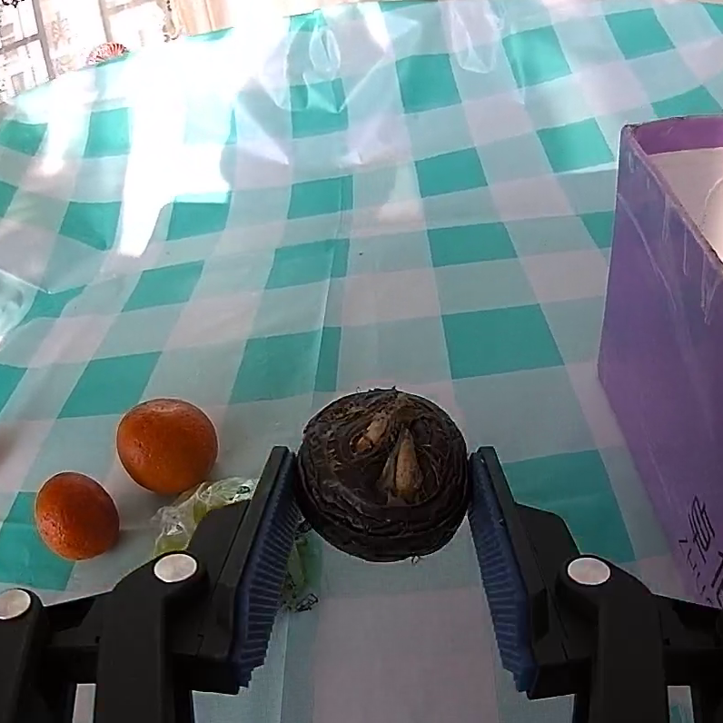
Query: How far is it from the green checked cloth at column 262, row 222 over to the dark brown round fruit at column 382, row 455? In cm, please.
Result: 38.8
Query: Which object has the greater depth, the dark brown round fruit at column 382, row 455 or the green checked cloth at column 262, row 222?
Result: green checked cloth
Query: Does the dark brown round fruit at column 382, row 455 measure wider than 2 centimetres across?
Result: yes
